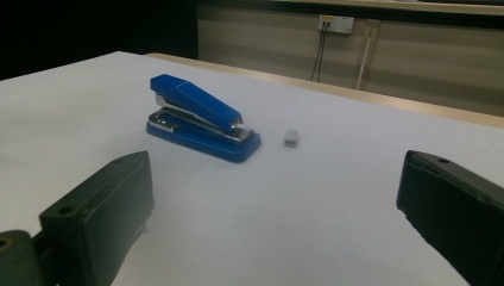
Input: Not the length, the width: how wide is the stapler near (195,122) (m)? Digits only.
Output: 0.057
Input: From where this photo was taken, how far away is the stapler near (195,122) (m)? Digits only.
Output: 0.277
